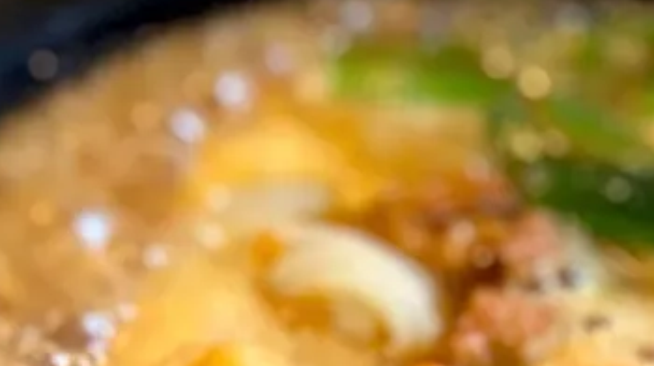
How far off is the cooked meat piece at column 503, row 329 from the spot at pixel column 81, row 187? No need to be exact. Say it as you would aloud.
six centimetres
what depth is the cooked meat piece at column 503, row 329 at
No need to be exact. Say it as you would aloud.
forty-one centimetres
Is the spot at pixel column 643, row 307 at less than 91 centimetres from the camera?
yes
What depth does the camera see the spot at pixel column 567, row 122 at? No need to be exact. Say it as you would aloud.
forty-five centimetres
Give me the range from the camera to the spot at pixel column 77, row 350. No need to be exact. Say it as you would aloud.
forty-one centimetres
